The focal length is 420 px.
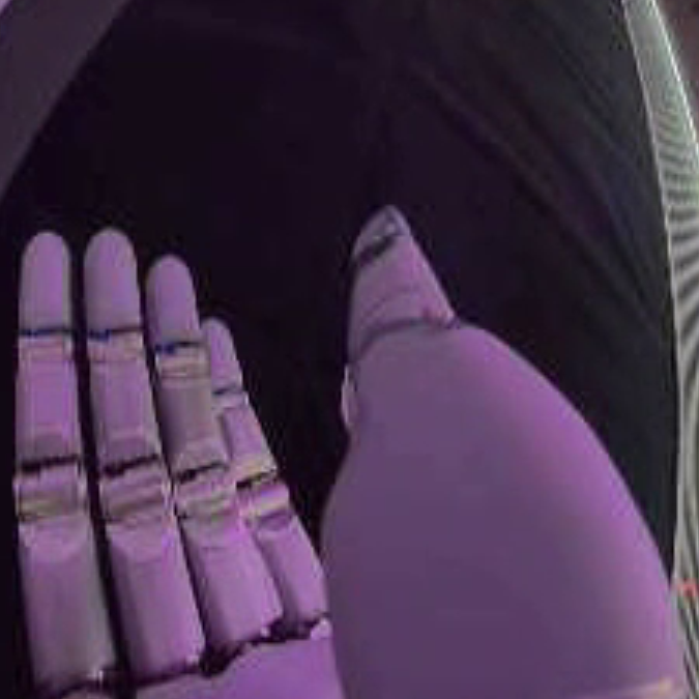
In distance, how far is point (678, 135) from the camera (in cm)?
140.3

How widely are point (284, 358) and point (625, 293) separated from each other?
1001mm

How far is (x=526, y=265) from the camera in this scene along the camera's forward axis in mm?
861

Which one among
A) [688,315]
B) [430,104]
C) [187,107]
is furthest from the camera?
[688,315]

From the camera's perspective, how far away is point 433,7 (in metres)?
0.904

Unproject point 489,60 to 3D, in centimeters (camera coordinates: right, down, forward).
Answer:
(35.3, -59.7, 96.1)

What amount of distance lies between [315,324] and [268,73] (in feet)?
1.175

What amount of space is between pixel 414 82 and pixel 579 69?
0.840 meters

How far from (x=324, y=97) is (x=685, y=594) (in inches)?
54.14

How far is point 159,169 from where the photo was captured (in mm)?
540

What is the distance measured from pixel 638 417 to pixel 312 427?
91.9 cm

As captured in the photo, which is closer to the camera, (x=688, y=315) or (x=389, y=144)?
(x=389, y=144)

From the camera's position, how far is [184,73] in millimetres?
582

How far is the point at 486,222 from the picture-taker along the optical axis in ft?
2.710

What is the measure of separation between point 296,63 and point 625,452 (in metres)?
1.023

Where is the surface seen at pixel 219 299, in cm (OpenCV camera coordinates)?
(-17.4, -5.5, 55.0)

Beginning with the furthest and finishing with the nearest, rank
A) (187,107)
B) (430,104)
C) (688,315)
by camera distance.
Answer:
(688,315)
(430,104)
(187,107)

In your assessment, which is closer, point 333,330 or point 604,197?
point 333,330

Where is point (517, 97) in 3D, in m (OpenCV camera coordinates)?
(0.431, -0.529, 0.982)

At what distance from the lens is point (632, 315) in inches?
41.15

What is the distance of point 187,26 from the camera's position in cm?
60.0

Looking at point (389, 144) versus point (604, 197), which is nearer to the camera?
point (389, 144)

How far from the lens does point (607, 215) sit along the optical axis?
3.554ft
